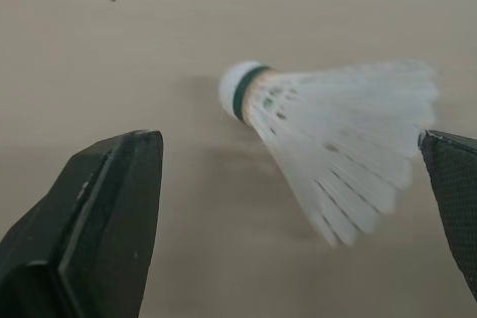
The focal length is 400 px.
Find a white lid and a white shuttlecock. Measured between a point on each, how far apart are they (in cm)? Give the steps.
White lid: pixel (234, 73), depth ≈ 17.0 cm
White shuttlecock: pixel (350, 149), depth ≈ 13.7 cm
Gap across the image ≈ 5.0 cm
Depth gap = 17.0 − 13.7 = 3.3 cm
Total distance = √(gap across the image² + depth gap²) = √(5.0² + 3.3²) = 6.0 cm
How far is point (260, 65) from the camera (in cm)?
17.0
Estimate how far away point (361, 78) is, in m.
0.157
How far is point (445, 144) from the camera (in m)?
0.093
